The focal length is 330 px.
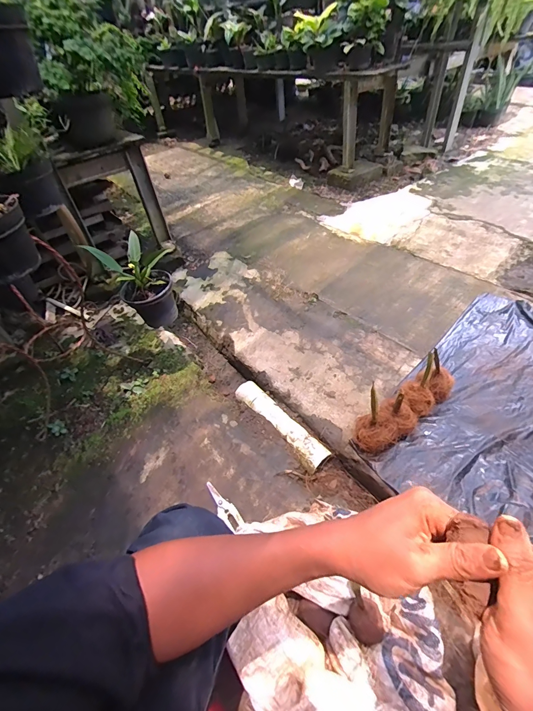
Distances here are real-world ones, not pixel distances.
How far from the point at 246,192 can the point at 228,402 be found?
5.721 ft

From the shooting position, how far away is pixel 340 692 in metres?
0.559

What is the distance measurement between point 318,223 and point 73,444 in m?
1.630

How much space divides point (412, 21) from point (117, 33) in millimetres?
1564

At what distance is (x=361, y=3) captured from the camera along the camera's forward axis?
1.608 m

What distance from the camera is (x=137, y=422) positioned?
109.6 cm

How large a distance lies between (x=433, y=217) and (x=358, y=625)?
184.1 cm

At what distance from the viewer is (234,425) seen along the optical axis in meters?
1.069

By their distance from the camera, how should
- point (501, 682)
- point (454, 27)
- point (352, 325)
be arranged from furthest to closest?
point (454, 27)
point (352, 325)
point (501, 682)

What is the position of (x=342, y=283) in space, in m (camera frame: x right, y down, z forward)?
(0.342, -0.326, 1.502)

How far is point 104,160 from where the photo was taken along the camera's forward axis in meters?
1.327

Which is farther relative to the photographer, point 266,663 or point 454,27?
point 454,27

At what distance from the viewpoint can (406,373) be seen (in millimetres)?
1096

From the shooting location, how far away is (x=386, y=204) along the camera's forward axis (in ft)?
6.352

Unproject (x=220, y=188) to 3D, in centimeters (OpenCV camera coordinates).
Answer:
(-33.6, -123.0, 245.1)

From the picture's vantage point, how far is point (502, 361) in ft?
3.582

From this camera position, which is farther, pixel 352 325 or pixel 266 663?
pixel 352 325

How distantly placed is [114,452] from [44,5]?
141.2 cm

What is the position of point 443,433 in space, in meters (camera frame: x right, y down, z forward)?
(0.498, 0.218, 0.936)

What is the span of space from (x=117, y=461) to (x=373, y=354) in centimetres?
90.7

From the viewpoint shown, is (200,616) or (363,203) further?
(363,203)

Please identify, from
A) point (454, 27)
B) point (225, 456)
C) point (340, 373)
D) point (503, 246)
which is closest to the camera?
point (225, 456)

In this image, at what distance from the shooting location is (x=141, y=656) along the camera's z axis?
0.277m
